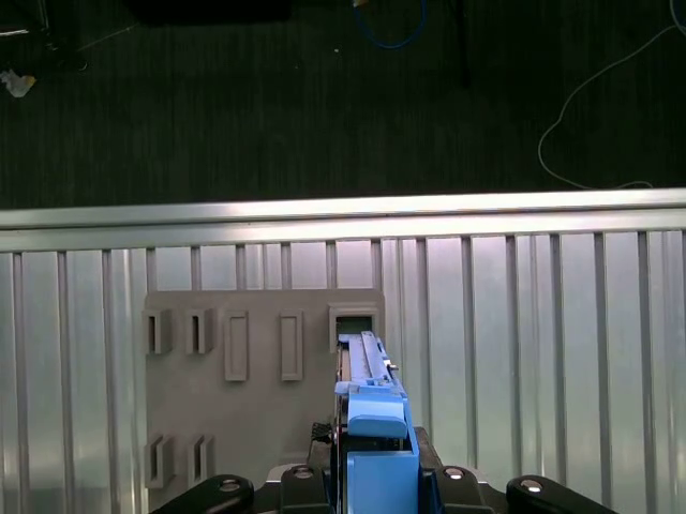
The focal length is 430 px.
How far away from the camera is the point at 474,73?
1204 mm

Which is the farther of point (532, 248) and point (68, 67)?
point (68, 67)

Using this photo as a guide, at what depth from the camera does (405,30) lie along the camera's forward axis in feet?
3.94

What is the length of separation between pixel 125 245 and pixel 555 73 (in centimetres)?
127.6

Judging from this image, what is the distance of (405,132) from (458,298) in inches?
36.24

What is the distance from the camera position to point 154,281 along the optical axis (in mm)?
373

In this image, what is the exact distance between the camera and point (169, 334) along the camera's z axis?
356 mm

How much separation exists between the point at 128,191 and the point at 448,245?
109.7cm

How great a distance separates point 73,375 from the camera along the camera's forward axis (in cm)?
37.1

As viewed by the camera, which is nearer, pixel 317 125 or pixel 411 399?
pixel 411 399

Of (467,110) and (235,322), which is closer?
(235,322)

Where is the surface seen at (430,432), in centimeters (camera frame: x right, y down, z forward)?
(7.7, 15.1, 37.6)

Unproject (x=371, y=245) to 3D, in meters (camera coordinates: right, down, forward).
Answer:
(0.025, -0.015, 0.376)

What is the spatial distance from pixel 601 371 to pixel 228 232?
35.5 cm

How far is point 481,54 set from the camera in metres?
1.20

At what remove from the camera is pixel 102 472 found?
1.219ft

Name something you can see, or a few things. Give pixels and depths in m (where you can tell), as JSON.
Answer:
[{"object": "grey fixture", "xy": [263, 429], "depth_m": 0.363}, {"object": "disk", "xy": [368, 386]}]

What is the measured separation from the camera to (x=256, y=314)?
0.36m
